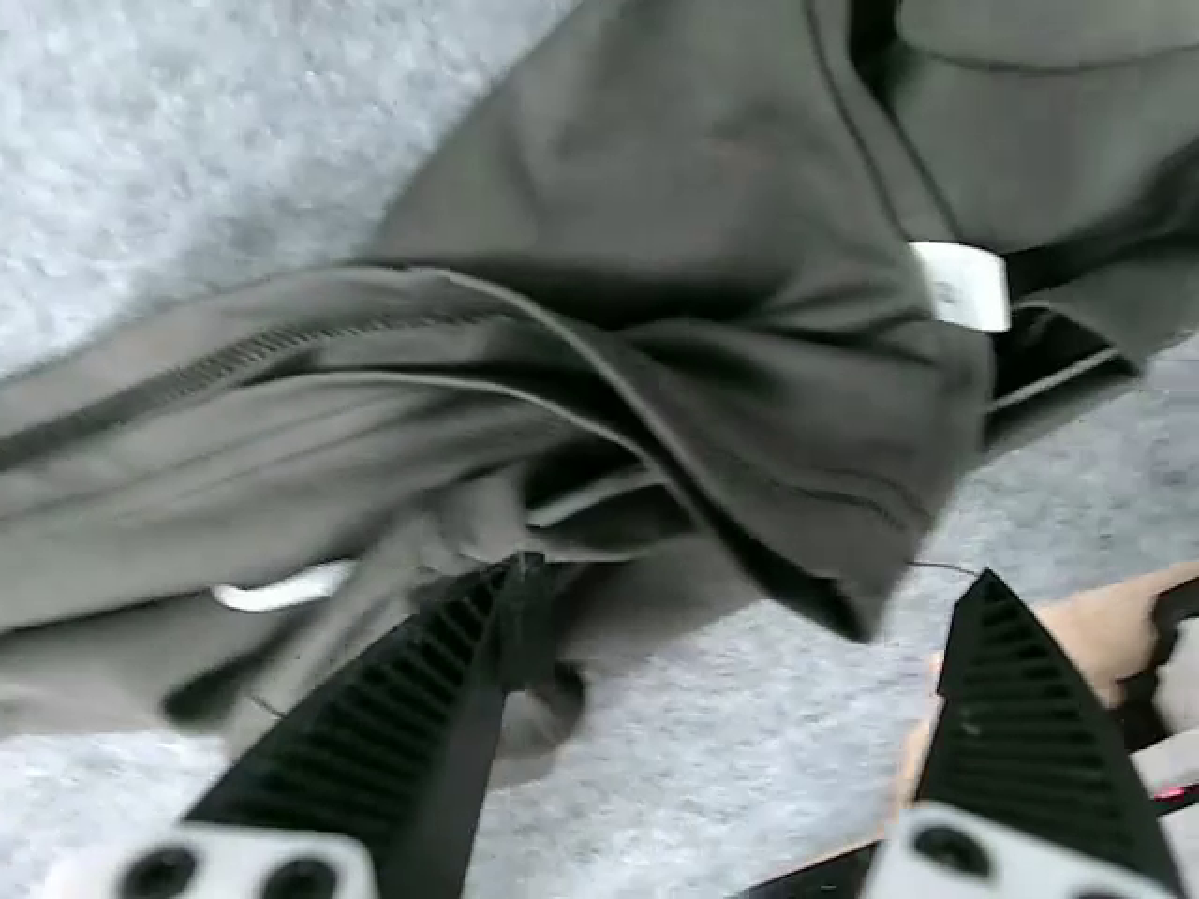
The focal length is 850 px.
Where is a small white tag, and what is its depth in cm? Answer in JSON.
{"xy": [967, 276], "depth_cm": 16.8}
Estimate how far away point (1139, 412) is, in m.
0.186
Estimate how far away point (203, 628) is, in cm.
21.8
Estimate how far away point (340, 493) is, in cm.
19.3
